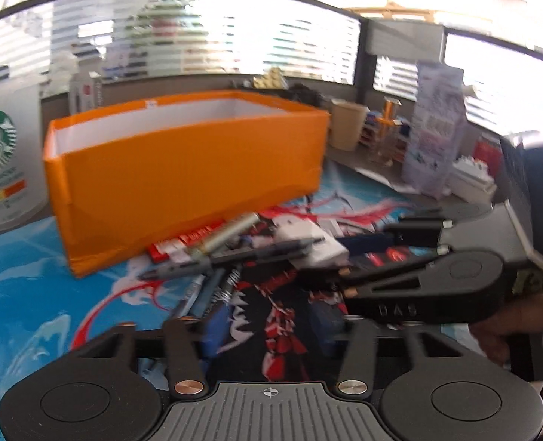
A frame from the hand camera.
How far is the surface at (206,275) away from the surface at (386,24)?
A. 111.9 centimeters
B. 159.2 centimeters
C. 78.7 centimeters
C
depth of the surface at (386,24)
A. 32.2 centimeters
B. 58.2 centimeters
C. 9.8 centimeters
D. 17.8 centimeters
B
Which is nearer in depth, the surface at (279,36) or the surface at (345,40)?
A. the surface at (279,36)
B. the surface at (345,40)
A
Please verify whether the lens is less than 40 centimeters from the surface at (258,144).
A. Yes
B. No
A
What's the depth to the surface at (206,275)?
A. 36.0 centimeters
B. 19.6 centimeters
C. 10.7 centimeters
B
